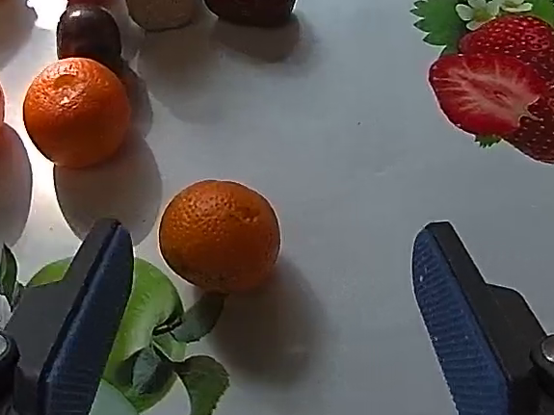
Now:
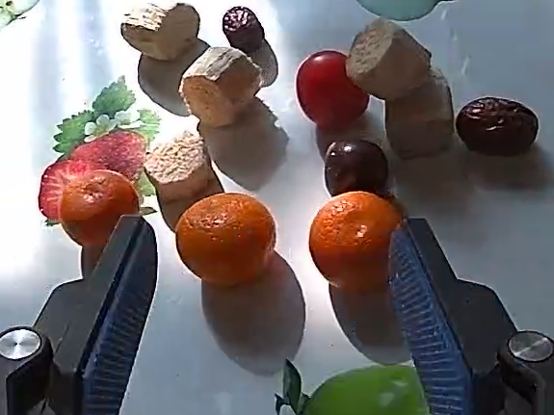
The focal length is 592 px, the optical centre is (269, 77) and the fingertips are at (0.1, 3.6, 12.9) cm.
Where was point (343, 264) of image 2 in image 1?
[51, 133]
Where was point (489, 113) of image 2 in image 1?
out of view
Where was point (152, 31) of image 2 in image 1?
out of view
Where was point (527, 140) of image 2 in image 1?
[282, 8]
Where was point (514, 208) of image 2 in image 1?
[264, 82]
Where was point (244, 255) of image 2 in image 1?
out of view
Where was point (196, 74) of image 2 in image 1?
out of view
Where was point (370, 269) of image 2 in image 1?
[77, 140]
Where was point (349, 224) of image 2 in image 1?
[56, 89]
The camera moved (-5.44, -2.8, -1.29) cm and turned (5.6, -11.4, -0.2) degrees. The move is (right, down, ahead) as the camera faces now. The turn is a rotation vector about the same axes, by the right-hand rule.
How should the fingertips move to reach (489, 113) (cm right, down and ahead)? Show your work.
Match in image 1: out of view, so can't triangulate
Depth ≈ 21.4 cm
Right of the camera ≈ 8.4 cm
Down from the camera ≈ 1.3 cm
Offset = (right, down, depth) - fingertips = (8.4, 1.3, 21.4) - (0.1, 3.6, 12.9) = (8.3, -2.3, 8.5) cm
If I closed now, would that point be between the fingertips? no
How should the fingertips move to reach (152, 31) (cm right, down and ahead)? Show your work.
Match in image 1: out of view, so can't triangulate
Depth ≈ 28.0 cm
Right of the camera = (x - centre x) × depth / focal length = (152 - 269) × 28.0 / 592 = -5.5 cm
Down from the camera = (y - centre y) × depth / focal length = (31 - 77) × 28.0 / 592 = -2.2 cm
Offset = (right, down, depth) - fingertips = (-5.5, -2.2, 28.0) - (0.1, 3.6, 12.9) = (-5.6, -5.8, 15.1) cm
If I closed now, would that point be between the fingertips? no
